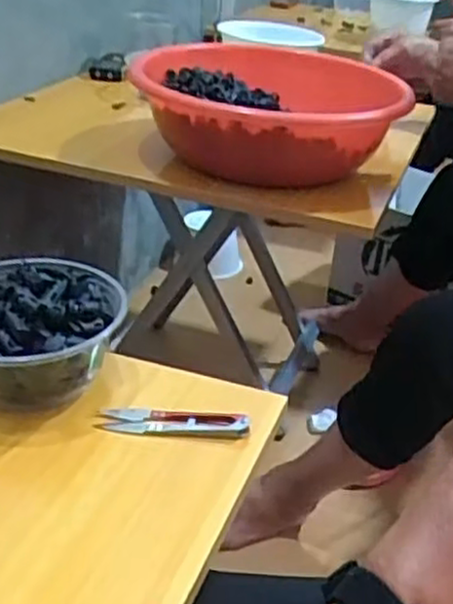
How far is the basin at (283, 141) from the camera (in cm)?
95.3
